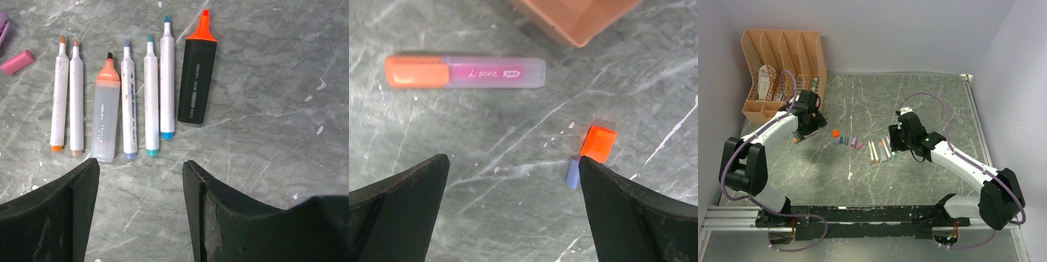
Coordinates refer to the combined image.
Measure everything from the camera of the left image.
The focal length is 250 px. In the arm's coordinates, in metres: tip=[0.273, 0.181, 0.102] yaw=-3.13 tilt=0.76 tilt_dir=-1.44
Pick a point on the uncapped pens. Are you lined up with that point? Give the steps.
Uncapped pens: at (128, 102)
Spot straight below the gripper: (155, 143)
Offset right in the image ≈ -0.025 m
Offset up in the image ≈ 0.039 m
Image right, in the arm's axes = (cos(yaw), sin(yaw)) = (cos(-3.13), sin(-3.13)) = (-1.000, -0.012)
Image up, in the arm's axes = (-sin(yaw), cos(yaw)) = (0.012, -1.000)
Move = offset right * image right + offset up * image up = -0.025 * (-1.000, -0.012) + 0.039 * (0.012, -1.000) = (0.025, -0.039) m
Goal = tip + move = (0.273, 0.181) + (0.025, -0.039) = (0.298, 0.142) m
Distance to move = sqrt(0.025^2 + (-0.039)^2) = 0.046 m
Lined up (within 0.02 m)? 0.046 >= 0.02, so no
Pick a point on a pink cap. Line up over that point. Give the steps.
Pink cap: at (17, 62)
Spot straight below the gripper: (155, 143)
Offset right in the image ≈ -0.134 m
Offset up in the image ≈ 0.079 m
Image right, in the arm's axes = (cos(yaw), sin(yaw)) = (cos(-3.13), sin(-3.13)) = (-1.000, -0.012)
Image up, in the arm's axes = (-sin(yaw), cos(yaw)) = (0.012, -1.000)
Move = offset right * image right + offset up * image up = -0.134 * (-1.000, -0.012) + 0.079 * (0.012, -1.000) = (0.135, -0.077) m
Goal = tip + move = (0.273, 0.181) + (0.135, -0.077) = (0.408, 0.104) m
Distance to move = sqrt(0.135^2 + (-0.077)^2) = 0.155 m
Lined up before moving (within 0.02 m)? 0.155 >= 0.02, so no
